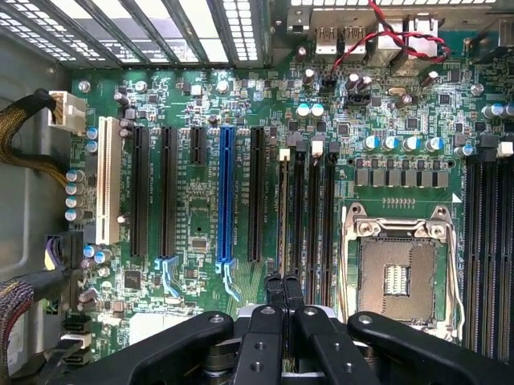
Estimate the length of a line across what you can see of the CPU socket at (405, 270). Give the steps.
Real span ≈ 7.6 cm
Opposite edges: (338, 269), (456, 272)
Apparent span = √((456 - 338)² + (272 - 269)²) = 118 px
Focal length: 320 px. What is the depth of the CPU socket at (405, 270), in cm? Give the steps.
Distance = focal length · real span / apparent span = 320 · 7.6 / 118 = 20.6 cm
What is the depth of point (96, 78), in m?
0.224
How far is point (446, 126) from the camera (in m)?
0.209
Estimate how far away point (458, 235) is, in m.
0.208
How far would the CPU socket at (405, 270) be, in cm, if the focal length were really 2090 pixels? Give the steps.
Distance = focal length · real span / apparent span = 2090 · 7.6 / 118 = 134.6 cm
